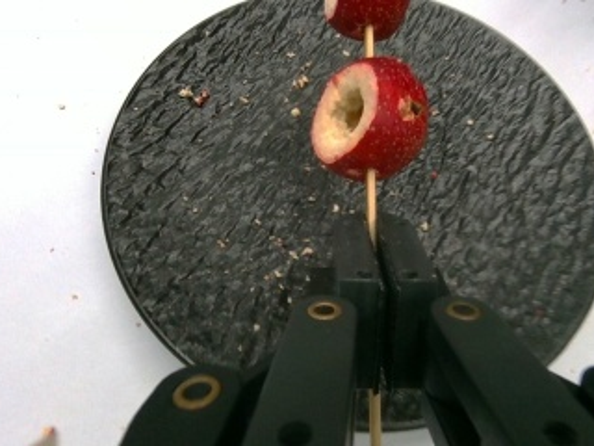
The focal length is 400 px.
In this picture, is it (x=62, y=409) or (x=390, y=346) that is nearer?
(x=390, y=346)

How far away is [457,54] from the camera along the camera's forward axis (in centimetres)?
20.0

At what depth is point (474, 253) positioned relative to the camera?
16.1 centimetres

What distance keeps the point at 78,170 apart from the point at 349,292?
16.1cm

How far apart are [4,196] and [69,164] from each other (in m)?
0.029

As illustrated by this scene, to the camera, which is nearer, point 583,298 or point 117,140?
point 583,298

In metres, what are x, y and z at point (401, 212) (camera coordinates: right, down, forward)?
(0.046, -0.004, 0.172)

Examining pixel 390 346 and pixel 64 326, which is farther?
pixel 64 326

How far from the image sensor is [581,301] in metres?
0.142

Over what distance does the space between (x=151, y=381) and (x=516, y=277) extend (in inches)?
5.72

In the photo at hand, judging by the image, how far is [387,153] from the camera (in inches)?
3.53

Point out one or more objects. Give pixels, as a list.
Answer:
- thin wooden skewer (372, 197)

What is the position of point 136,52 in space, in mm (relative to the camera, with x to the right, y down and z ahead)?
(-84, -90, 220)

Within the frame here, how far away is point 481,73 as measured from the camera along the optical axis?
19.5 centimetres

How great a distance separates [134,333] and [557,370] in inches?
6.60

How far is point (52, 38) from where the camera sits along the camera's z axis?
223 millimetres

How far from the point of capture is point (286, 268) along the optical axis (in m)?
0.159

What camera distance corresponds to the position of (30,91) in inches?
8.20
